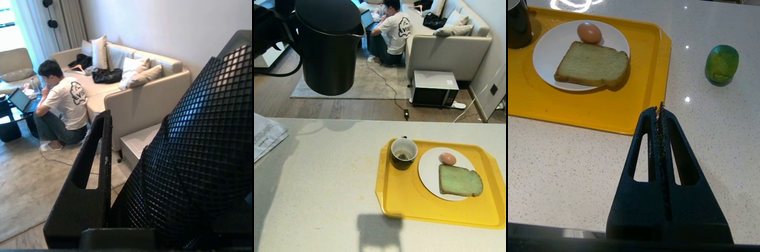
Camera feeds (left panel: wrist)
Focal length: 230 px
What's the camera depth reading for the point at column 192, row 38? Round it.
187 centimeters
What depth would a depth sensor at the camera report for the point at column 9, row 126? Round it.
271 centimeters
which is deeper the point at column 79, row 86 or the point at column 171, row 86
the point at column 79, row 86
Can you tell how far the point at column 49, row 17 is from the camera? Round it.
369 centimeters
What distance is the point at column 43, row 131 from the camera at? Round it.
236 centimeters
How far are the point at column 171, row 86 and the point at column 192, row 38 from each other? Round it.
42 centimeters
